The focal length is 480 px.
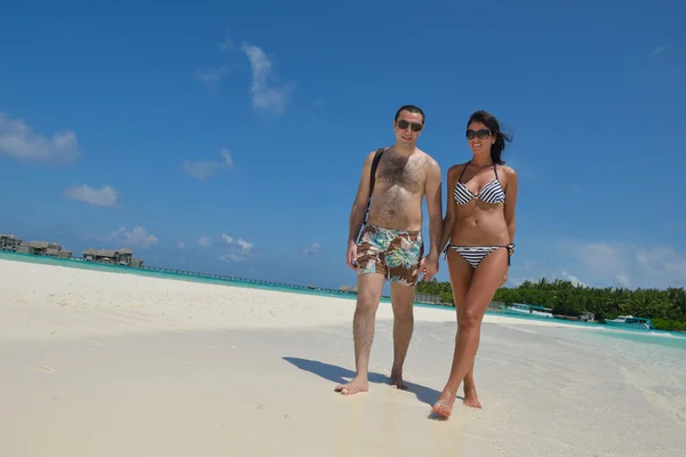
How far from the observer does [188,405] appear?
264 cm

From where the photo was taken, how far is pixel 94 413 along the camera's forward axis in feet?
7.57

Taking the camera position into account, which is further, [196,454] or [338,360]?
[338,360]

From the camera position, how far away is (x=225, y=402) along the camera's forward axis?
2.79m

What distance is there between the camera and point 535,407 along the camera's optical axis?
3865mm

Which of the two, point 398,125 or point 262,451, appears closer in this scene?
point 262,451

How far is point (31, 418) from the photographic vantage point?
2.13 meters

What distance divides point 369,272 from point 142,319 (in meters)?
3.84

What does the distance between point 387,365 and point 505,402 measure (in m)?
1.76

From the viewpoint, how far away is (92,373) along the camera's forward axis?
10.2 feet

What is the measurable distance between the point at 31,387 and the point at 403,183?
9.90ft

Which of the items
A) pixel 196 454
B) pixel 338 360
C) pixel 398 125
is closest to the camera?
pixel 196 454

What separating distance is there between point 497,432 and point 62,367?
284 cm

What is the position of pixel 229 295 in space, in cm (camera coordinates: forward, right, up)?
(1452, -345, -203)

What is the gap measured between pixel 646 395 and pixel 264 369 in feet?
13.7

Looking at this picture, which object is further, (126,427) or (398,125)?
(398,125)

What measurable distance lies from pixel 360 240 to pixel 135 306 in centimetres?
492

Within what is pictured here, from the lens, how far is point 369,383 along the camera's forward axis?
162 inches

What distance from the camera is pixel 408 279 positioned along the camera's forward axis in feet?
13.4

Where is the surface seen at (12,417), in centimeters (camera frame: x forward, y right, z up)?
(211, -146, -83)

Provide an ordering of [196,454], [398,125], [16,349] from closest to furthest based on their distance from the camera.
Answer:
[196,454] → [16,349] → [398,125]

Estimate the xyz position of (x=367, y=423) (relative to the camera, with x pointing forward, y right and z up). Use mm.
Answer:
(2777, 143, -1133)

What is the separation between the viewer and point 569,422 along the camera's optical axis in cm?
348
